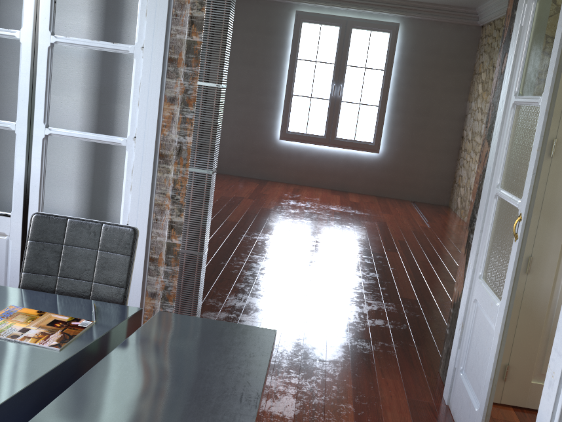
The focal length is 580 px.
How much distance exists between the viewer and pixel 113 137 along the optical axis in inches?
108

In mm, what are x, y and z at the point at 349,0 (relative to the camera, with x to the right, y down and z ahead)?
(1031, -3161, 8607)

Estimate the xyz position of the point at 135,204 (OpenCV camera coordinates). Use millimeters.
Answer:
(-695, -30, 2779)

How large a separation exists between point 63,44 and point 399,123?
22.9 feet

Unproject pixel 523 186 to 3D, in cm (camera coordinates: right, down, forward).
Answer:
(101, -10, 242)

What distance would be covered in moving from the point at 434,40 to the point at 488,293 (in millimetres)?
6878

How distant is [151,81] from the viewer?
2.65 m

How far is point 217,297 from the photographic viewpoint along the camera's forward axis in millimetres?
4130

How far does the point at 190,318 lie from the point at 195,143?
920mm

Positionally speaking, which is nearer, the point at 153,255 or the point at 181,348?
the point at 181,348

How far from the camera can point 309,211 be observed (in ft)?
24.2

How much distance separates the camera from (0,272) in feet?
9.64

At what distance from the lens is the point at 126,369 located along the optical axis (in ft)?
5.59

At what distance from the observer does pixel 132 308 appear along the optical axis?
2131 millimetres

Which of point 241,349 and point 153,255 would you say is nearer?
point 241,349

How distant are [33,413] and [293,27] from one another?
26.4ft

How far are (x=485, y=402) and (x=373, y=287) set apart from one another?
2.29 metres

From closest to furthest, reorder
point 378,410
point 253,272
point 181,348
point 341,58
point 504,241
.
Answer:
point 181,348, point 504,241, point 378,410, point 253,272, point 341,58

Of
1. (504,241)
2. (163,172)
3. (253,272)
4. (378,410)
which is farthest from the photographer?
(253,272)

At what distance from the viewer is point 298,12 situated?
8700mm

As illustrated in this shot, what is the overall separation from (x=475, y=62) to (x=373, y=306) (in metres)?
5.69

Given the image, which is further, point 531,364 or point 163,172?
point 531,364

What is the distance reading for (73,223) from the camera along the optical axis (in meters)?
2.25
